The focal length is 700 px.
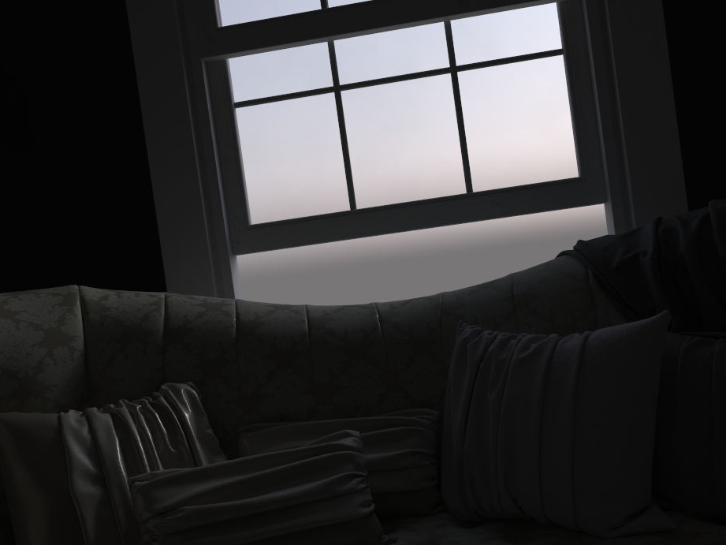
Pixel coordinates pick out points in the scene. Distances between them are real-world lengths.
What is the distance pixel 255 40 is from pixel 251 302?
1000 millimetres

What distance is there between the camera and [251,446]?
1801 mm

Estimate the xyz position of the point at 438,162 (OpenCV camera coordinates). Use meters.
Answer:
(0.27, -0.40, 2.55)

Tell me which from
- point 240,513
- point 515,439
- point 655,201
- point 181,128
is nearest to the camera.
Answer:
point 240,513

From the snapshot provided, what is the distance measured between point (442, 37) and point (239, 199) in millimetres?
944

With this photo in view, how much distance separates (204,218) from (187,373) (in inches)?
30.0

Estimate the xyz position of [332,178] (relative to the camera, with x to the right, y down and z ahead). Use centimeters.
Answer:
(-11, -35, 259)

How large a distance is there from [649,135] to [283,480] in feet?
5.55

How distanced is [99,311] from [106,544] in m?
0.70

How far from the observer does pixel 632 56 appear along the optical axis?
237 centimetres

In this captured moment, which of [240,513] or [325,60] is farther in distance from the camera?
[325,60]

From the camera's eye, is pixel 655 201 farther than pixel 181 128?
No

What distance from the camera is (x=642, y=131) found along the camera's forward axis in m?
2.37

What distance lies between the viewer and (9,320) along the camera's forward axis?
1.82m

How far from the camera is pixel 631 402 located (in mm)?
1475

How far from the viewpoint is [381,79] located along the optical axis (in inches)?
101

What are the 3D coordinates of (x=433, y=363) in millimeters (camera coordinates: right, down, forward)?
(192, 248, 1904)

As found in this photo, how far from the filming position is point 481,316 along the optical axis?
194 cm

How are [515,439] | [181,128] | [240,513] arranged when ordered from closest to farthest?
[240,513]
[515,439]
[181,128]

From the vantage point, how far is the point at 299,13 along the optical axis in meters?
2.51

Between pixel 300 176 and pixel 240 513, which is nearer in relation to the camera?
pixel 240 513

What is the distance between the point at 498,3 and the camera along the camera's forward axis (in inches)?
96.0

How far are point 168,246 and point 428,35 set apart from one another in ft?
3.98
